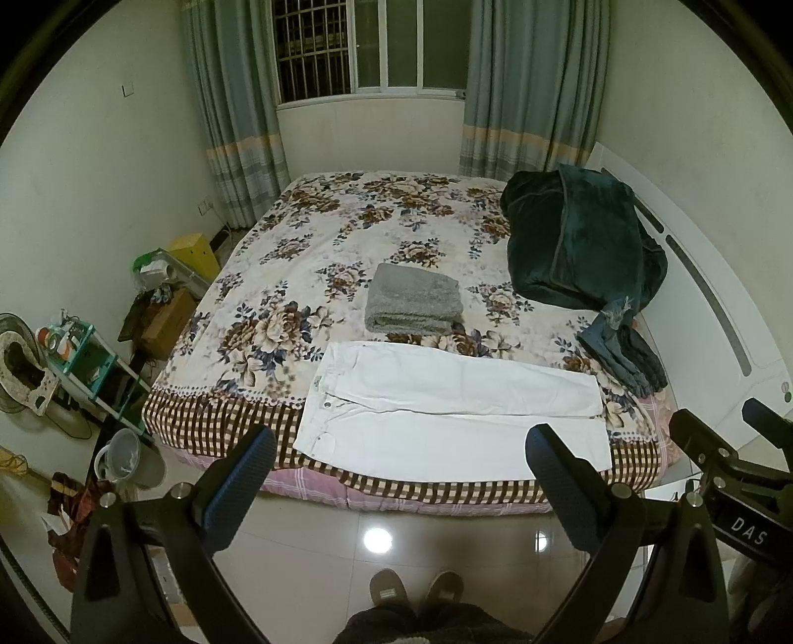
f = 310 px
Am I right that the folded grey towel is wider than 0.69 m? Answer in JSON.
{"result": false}

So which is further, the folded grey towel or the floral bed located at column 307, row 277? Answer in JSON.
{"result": "floral bed"}

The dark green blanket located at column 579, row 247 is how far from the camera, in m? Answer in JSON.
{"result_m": 0.931}

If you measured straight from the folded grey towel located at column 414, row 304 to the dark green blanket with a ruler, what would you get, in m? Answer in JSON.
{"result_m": 0.646}

